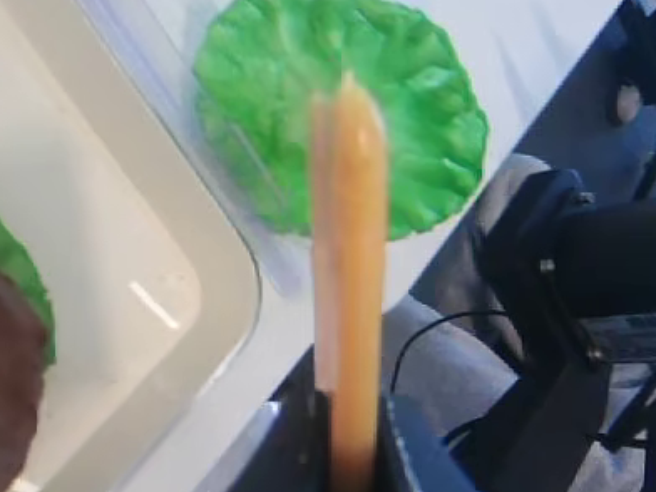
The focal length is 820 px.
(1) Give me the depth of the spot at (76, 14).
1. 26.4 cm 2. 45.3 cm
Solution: 1
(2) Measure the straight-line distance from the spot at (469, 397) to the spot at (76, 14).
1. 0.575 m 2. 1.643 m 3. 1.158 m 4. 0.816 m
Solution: 1
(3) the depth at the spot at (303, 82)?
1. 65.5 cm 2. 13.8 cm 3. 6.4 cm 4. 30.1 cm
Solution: 4
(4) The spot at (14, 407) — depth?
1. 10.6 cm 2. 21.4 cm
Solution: 2
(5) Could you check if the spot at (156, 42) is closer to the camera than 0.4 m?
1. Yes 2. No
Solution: 1
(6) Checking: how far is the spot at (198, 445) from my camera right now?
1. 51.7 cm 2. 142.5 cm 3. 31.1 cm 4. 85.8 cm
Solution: 3
